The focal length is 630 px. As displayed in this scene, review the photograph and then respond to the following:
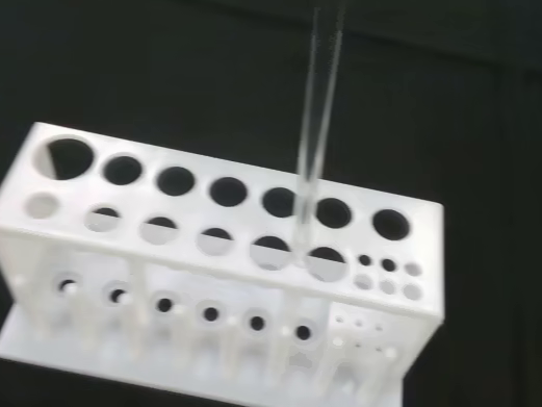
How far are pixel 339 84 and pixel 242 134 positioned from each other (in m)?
0.101

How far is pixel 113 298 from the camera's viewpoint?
15.38 inches

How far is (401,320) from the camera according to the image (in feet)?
1.057

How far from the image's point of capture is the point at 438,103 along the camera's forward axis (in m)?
0.523

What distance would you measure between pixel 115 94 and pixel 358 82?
0.196 meters

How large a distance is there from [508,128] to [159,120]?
0.279m

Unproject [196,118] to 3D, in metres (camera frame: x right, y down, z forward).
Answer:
(-0.057, -0.065, 0.482)

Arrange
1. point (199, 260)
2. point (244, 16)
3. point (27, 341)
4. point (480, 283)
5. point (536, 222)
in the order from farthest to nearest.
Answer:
point (244, 16), point (536, 222), point (480, 283), point (27, 341), point (199, 260)

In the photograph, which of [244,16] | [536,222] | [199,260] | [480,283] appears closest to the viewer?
[199,260]

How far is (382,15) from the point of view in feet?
1.917

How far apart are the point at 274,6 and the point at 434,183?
22.6 centimetres

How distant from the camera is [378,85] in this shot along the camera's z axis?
527 millimetres

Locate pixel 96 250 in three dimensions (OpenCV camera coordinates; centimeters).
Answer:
(-8.5, 2.3, 31.3)

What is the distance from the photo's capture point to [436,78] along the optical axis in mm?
541

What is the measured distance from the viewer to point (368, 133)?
1.621 feet

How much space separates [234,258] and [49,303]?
0.132 meters

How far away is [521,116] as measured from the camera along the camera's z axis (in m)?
0.526

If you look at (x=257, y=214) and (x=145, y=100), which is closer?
(x=257, y=214)

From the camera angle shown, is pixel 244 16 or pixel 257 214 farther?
pixel 244 16

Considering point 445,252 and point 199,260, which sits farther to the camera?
point 445,252

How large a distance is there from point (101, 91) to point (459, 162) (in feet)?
0.916

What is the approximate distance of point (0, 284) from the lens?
387mm

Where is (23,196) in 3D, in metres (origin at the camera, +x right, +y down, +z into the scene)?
(-0.123, -0.004, 0.321)
